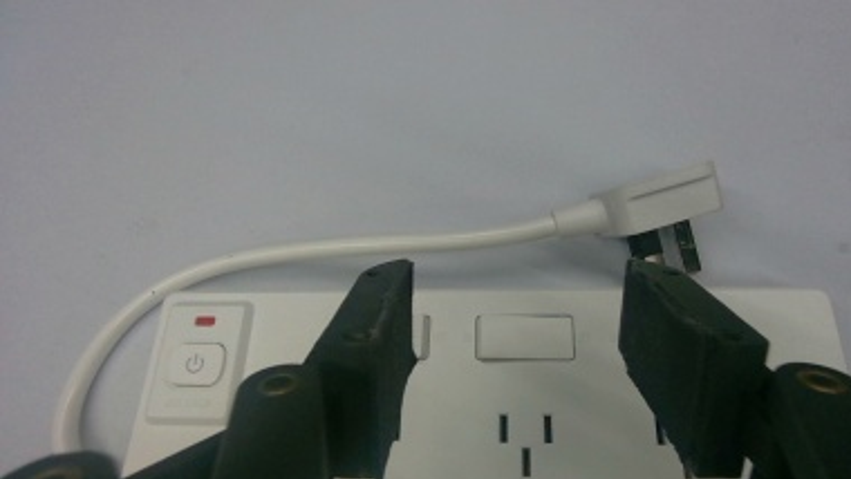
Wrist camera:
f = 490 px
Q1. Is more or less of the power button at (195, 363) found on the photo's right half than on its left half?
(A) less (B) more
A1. (A) less

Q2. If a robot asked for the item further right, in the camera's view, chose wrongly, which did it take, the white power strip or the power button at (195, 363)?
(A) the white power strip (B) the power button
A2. (B) the power button

